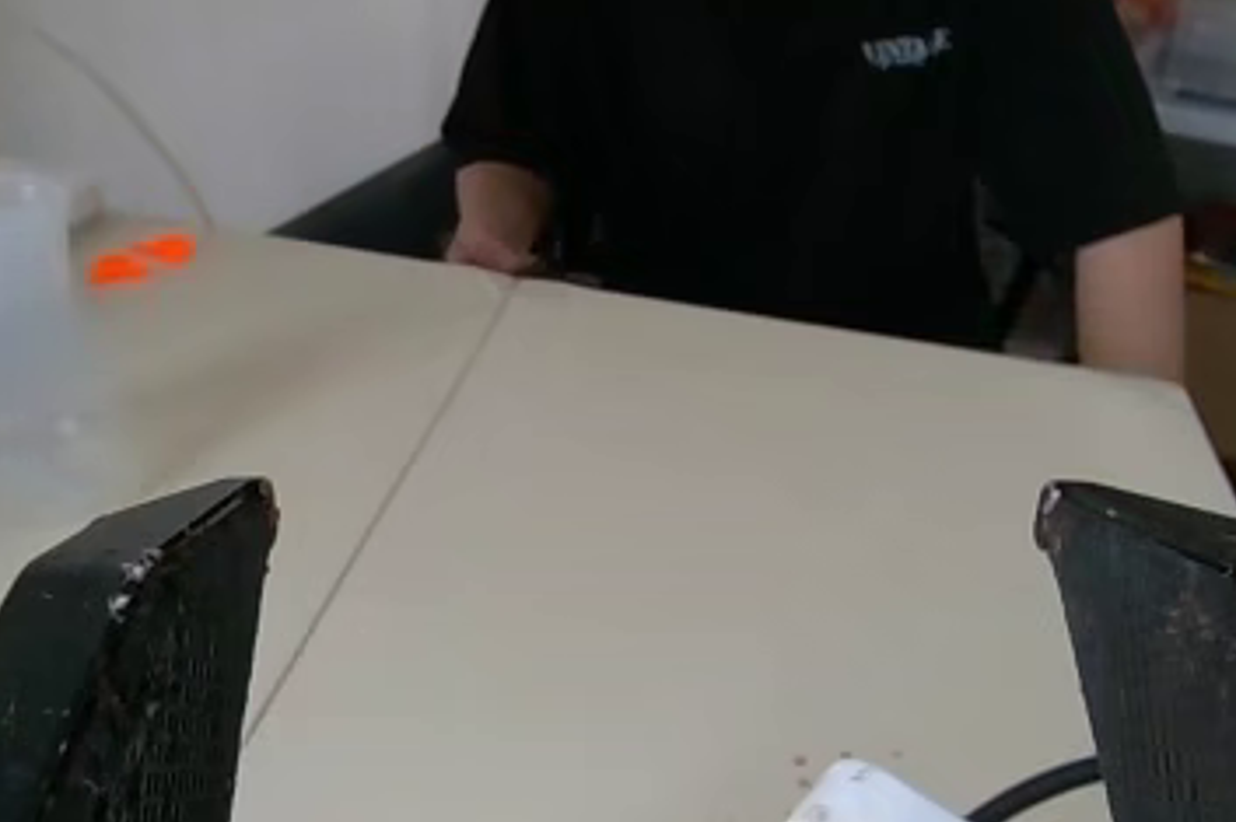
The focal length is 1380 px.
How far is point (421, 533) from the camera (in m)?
0.58
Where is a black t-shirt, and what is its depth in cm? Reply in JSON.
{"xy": [709, 85], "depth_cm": 103.5}
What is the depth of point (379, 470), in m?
0.62
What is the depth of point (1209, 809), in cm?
8.0
